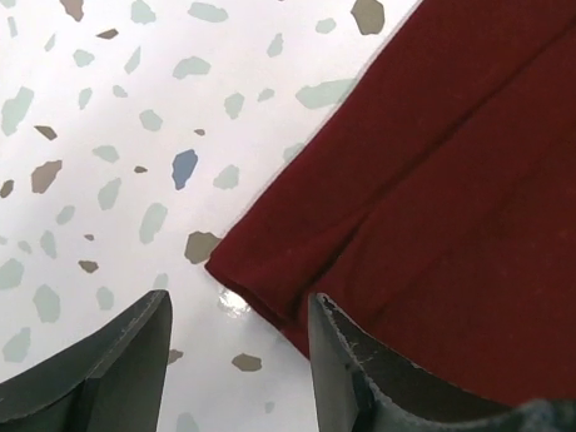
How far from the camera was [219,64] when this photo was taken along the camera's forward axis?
22.9 centimetres

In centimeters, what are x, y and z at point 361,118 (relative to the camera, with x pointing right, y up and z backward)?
(3.2, 4.3, -21.5)

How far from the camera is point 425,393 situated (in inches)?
2.98

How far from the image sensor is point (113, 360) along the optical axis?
91mm

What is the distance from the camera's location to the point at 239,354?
0.750 ft

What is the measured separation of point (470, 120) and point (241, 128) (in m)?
0.10

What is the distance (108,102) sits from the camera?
0.23 m

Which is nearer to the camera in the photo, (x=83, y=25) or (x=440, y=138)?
(x=440, y=138)

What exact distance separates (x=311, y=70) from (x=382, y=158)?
2.06 inches

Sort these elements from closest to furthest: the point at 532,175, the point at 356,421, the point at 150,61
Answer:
the point at 356,421 → the point at 532,175 → the point at 150,61

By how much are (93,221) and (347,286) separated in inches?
4.99

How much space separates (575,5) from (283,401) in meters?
0.21

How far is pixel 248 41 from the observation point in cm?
22.8

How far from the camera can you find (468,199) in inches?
8.25

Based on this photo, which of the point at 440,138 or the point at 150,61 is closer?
the point at 440,138

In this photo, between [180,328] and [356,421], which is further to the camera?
[180,328]

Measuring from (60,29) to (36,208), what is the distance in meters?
0.09

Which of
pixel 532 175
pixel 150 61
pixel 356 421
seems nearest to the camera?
pixel 356 421

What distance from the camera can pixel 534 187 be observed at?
0.21 metres

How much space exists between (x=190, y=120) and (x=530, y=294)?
0.560 ft

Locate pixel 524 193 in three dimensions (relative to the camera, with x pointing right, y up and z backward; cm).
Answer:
(10.1, 1.0, -21.3)

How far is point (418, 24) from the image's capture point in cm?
21.5

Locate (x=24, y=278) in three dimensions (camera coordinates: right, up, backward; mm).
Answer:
(-134, -32, -239)
